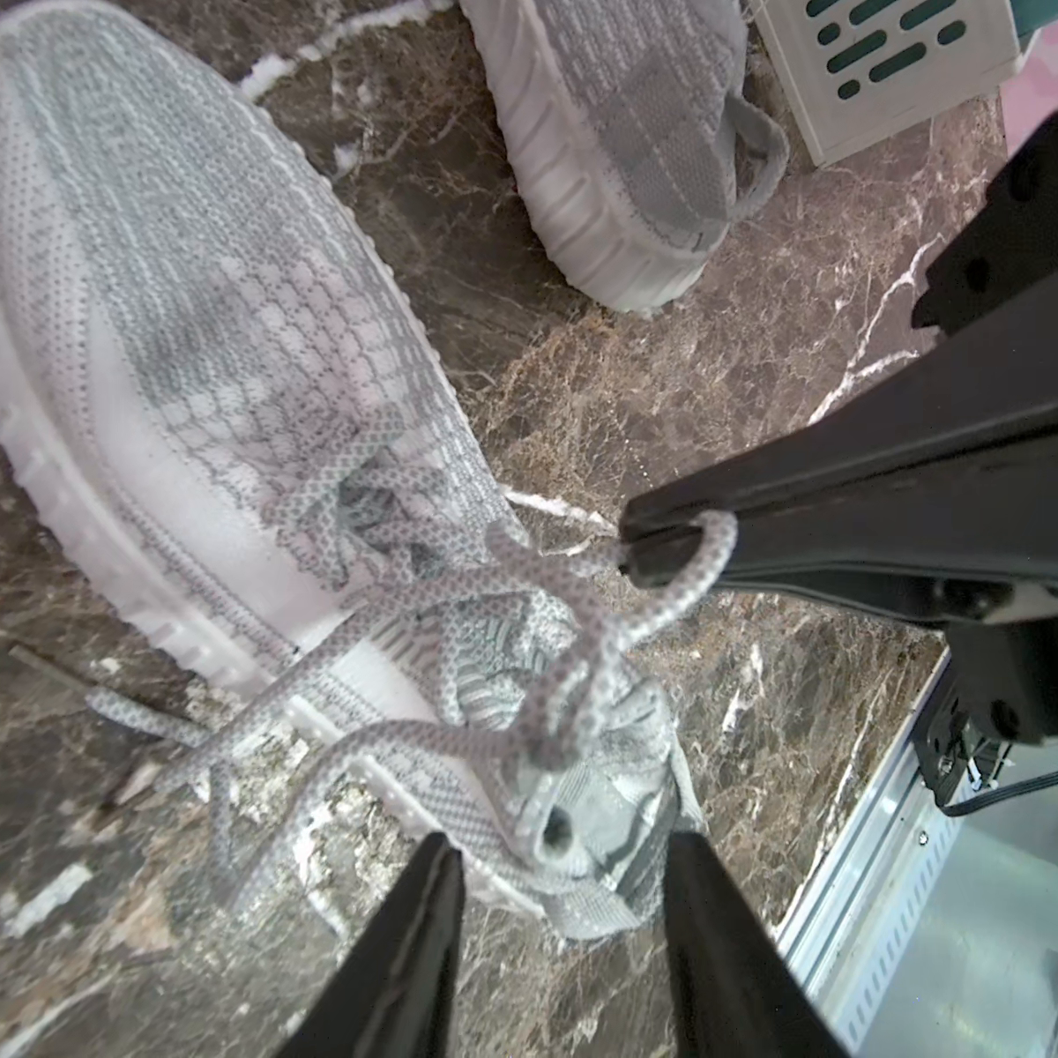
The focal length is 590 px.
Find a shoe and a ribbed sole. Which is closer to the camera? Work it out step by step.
Shoe: pixel (616, 78), depth ≈ 15.8 cm
Ribbed sole: pixel (611, 255), depth ≈ 19.3 cm
Comparison: 15.8 < 19.3
Answer: shoe
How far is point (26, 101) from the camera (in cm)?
11.0
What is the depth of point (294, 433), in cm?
13.5
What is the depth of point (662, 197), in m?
0.173
